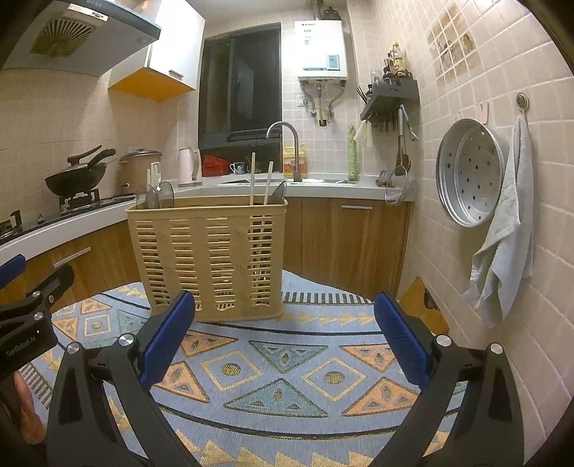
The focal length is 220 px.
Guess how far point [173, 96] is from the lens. 1.245 m
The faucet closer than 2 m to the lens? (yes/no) Yes
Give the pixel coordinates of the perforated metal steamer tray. [470, 172]
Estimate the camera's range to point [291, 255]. 1.086 m
